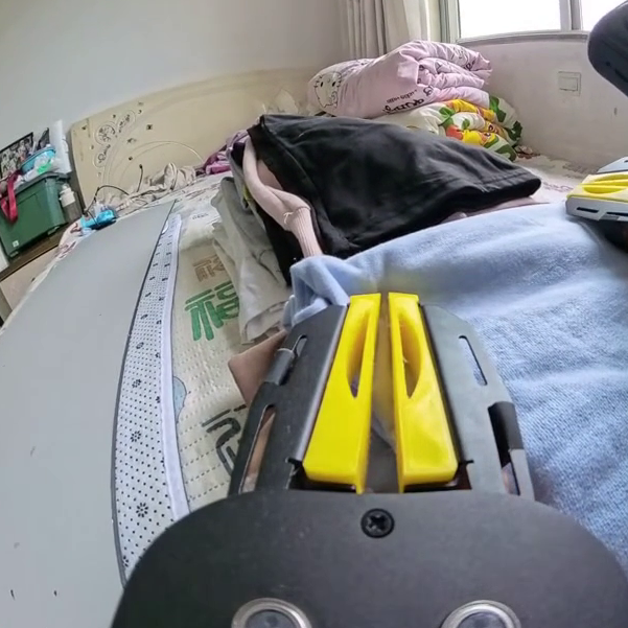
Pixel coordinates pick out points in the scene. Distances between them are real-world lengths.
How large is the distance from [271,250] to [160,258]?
1.179 ft

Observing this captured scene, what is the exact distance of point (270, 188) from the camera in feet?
1.146

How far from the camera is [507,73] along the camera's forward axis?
873 millimetres

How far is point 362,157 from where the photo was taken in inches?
11.40

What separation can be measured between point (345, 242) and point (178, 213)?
0.897 metres

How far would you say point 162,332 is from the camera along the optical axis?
347 millimetres

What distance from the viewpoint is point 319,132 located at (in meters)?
0.343

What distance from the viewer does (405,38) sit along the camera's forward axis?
1.144 metres

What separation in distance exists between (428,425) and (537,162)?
136.7 centimetres

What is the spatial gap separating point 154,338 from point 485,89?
5.203 feet

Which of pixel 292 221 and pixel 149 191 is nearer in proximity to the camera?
pixel 292 221

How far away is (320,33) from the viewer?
1654 mm

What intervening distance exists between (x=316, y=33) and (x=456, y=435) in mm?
2690

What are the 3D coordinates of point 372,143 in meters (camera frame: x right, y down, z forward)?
(0.058, -0.192, 0.292)

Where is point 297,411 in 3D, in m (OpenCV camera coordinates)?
(-0.005, 0.026, 0.079)

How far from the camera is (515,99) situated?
914 millimetres

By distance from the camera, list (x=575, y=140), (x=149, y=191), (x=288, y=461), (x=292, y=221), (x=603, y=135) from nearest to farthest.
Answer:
(x=288, y=461)
(x=292, y=221)
(x=603, y=135)
(x=575, y=140)
(x=149, y=191)

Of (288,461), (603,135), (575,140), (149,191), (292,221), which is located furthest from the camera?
(149,191)

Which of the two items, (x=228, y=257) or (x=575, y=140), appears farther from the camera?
(x=575, y=140)

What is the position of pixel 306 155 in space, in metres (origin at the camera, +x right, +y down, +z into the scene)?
(-0.017, -0.196, 0.336)

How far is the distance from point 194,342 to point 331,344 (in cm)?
27.1

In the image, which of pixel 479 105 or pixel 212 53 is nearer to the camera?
pixel 479 105

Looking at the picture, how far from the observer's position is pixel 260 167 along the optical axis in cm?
39.9
